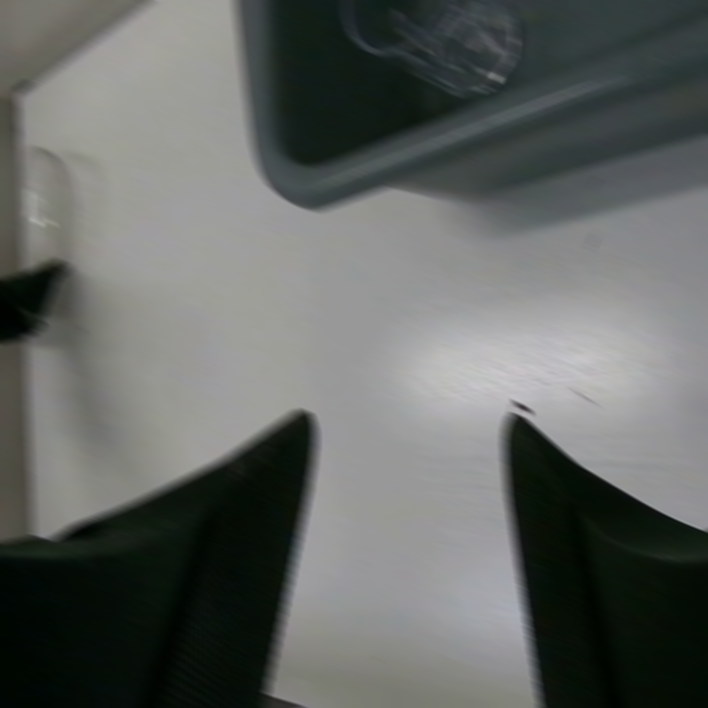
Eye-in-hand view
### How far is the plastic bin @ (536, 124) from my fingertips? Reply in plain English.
Distance is 0.142 m.

